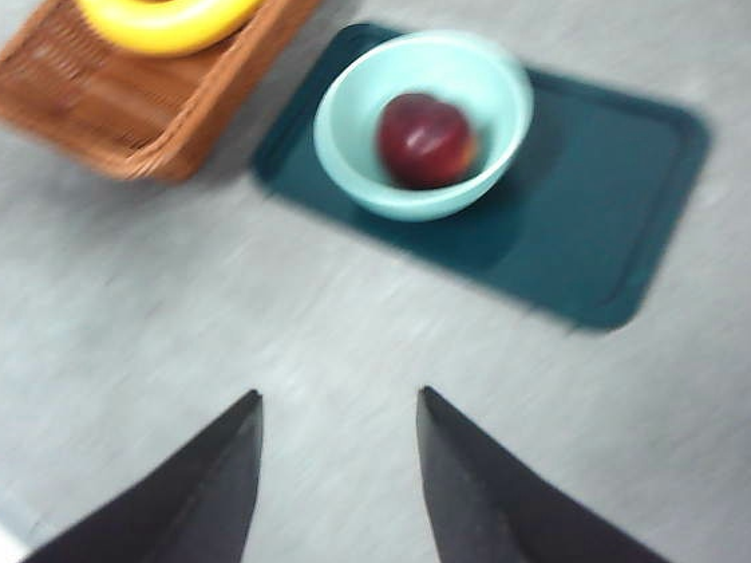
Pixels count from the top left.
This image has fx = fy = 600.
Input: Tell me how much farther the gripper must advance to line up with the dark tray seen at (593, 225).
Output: Approx. 23.8 centimeters.
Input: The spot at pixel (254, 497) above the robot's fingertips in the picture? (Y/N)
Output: N.
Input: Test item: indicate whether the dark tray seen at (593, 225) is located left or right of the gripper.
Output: Right.
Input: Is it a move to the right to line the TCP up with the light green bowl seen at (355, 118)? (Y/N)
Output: Y.
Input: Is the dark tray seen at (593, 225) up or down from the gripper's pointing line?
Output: Down.
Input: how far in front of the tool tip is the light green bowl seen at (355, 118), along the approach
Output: Approx. 29.5 centimeters.
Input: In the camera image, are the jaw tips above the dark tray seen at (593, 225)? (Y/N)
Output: N.
